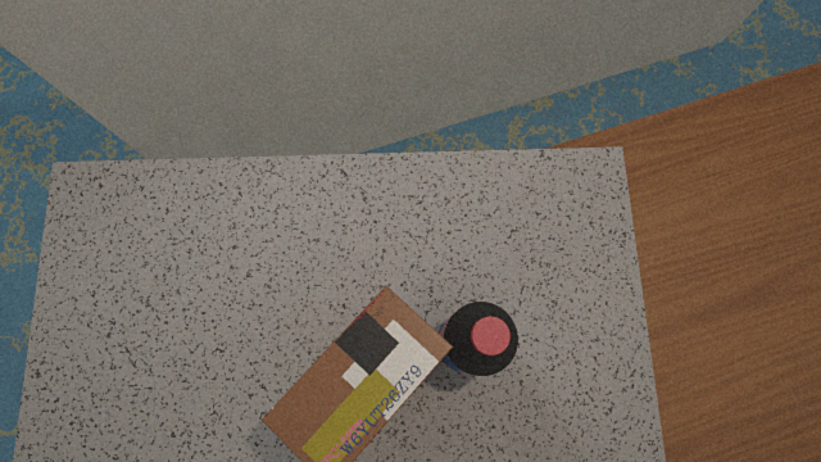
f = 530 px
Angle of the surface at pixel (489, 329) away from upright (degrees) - 90°
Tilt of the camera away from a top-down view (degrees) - 14°
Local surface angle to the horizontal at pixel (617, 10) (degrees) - 90°
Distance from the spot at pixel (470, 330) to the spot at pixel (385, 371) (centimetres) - 10.9 cm
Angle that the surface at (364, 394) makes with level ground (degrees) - 0°
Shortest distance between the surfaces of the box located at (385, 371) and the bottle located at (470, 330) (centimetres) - 0.4 cm
